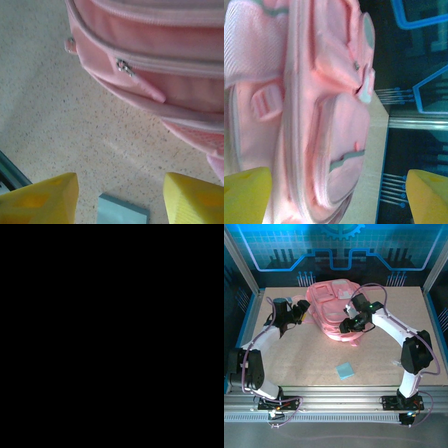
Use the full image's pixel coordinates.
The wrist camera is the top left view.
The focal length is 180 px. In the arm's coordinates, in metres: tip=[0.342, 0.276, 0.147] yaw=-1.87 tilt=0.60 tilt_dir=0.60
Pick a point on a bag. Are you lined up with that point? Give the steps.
Bag: at (177, 46)
Spot straight below the gripper: (175, 132)
Error right in the image ≈ 0.018 m
Error up in the image ≈ 0.074 m
Image right, in the arm's axes = (cos(yaw), sin(yaw)) = (cos(-1.87), sin(-1.87)) = (-0.295, -0.956)
Image up, in the arm's axes = (-sin(yaw), cos(yaw)) = (0.956, -0.295)
Move = error right * image right + error up * image up = 0.018 * (-0.295, -0.956) + 0.074 * (0.956, -0.295) = (0.065, -0.039) m
New position = tip + move = (0.342, 0.276) + (0.065, -0.039) = (0.407, 0.237) m
Distance to move = sqrt(0.065^2 + (-0.039)^2) = 0.076 m
Lined up (within 0.02 m)? 0.076 >= 0.02, so no
